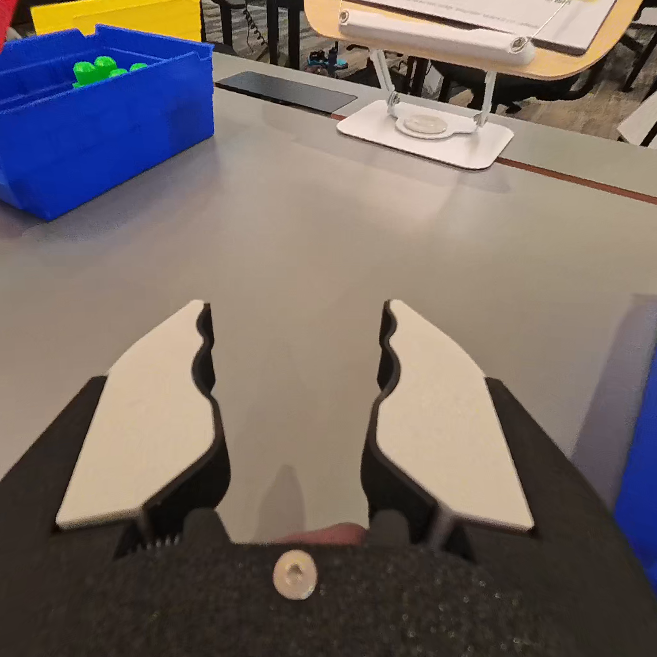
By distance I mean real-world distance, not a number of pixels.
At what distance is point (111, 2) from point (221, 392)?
81.5 centimetres

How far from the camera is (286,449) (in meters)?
0.214

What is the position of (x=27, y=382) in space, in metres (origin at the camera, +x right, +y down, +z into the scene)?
(-0.206, 0.037, 0.225)

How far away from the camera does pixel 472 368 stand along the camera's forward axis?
96mm

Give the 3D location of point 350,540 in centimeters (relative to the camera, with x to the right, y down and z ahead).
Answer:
(1.0, 10.9, 18.4)

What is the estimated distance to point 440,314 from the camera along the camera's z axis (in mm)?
298

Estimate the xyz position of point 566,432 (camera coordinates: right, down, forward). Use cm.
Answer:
(14.8, 6.6, 23.8)

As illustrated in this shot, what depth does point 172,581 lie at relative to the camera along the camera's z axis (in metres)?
0.047

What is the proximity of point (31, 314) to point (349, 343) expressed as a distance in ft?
0.825

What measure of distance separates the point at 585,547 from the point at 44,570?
0.083 m

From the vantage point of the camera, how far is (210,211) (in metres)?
0.375

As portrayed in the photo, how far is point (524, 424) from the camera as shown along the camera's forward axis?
8.1 cm

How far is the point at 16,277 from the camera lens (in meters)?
0.288

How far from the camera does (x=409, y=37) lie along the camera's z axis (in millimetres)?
391

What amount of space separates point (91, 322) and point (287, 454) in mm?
186

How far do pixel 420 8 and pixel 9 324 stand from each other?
0.501 m

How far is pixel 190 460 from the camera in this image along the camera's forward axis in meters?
0.067

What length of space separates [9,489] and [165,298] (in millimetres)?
247
